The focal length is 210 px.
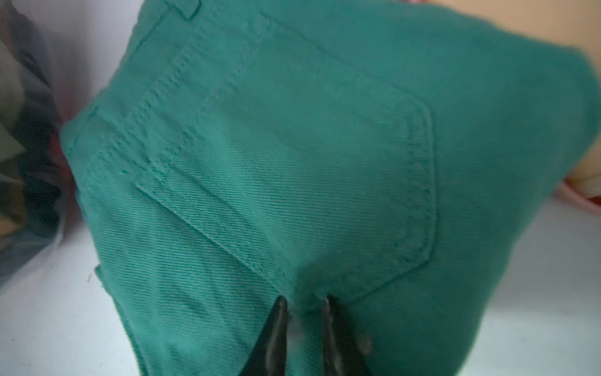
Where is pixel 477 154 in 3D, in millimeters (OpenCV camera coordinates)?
(80, -13, 96)

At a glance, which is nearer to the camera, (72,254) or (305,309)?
(305,309)

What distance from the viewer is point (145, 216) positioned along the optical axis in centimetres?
11.9

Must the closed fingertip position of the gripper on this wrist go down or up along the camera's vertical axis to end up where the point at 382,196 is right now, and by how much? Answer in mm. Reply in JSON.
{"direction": "up", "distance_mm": 46}

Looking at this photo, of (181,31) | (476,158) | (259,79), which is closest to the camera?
(476,158)

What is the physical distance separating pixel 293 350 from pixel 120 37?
0.970 ft

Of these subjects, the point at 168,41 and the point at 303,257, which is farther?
the point at 168,41

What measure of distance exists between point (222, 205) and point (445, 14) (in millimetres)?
151

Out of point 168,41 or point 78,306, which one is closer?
point 168,41

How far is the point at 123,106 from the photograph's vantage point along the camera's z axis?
0.14 m

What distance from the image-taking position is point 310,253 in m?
0.10

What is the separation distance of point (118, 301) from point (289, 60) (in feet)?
0.53

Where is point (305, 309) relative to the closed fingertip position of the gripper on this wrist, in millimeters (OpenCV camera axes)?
(1, 3, 2)

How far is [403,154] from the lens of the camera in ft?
0.33

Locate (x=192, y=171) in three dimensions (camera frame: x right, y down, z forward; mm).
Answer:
(-62, -8, 120)

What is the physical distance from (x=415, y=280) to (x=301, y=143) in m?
0.08

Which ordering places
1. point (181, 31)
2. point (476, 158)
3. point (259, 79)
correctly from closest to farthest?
point (476, 158), point (259, 79), point (181, 31)

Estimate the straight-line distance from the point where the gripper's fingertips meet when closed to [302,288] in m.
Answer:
0.007

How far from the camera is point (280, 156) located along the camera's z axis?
0.11m

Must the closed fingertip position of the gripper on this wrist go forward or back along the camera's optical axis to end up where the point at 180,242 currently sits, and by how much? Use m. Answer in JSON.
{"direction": "forward", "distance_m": 0.018}

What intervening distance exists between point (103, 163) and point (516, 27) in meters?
0.25

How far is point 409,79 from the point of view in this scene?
0.11m

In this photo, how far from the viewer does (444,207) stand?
0.314 feet

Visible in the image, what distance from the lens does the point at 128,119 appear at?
0.14 m

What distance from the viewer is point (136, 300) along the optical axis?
4.45 inches

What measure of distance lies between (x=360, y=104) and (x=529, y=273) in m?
0.12

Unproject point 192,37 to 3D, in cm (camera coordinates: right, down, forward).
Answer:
(-7.3, -9.3, 14.1)
